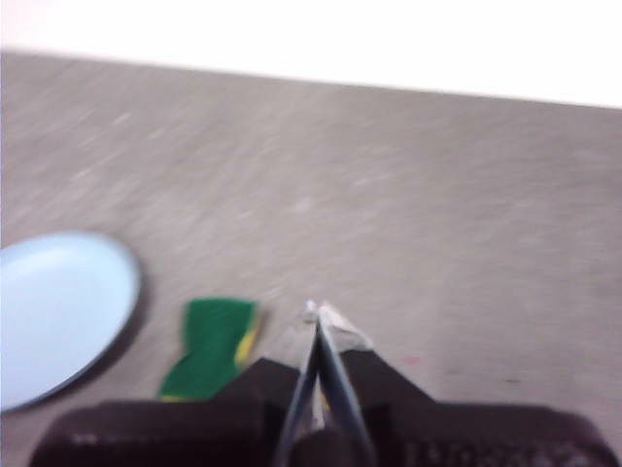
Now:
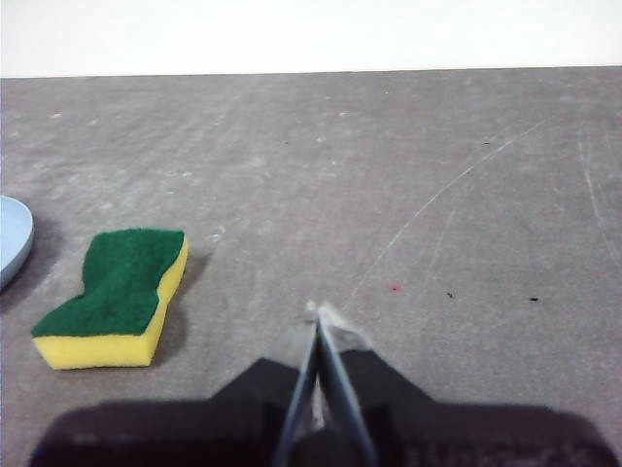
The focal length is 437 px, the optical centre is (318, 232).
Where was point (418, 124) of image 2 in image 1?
[448, 171]
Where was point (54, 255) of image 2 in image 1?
[150, 296]
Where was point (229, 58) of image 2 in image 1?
[277, 63]
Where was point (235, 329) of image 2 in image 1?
hidden
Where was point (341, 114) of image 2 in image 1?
[380, 149]
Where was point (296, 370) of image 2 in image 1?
on the gripper
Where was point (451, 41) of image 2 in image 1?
[490, 70]
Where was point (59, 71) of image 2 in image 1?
[114, 57]
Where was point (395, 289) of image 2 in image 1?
[413, 361]
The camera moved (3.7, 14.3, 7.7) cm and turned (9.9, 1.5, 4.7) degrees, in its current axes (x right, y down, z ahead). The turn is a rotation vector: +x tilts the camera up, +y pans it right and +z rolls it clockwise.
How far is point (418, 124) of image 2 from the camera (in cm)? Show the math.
Match in image 1: (448, 171)
Lens distortion: small
Without the rotation = (448, 171) rotated by (-9.9, -1.5, -4.7) degrees = (432, 237)
Parallax in y = 237 - 124 = 113 px
Pixels from centre = 237 - 232 = 5 px
Depth = (focal length * move down - pixels from centre * move ahead) / parallax = (437 * 14.3 - 5 * 7.7) / 113 = (6249.1 - 38.5) / 113 = 6210.6 / 113 = 55.0 cm
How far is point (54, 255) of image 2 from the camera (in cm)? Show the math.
Match in image 1: (150, 296)
Lens distortion: small
Without the rotation = (150, 296) rotated by (-9.9, -1.5, -4.7) degrees = (138, 392)
Parallax in y = 392 - 255 = 137 px
Pixels from centre = 392 - 232 = 160 px
Depth = (focal length * move down - pixels from centre * move ahead) / parallax = (437 * 14.3 - 160 * 7.7) / 137 = (6249.1 - 1232) / 137 = 5017.1 / 137 = 36.6 cm
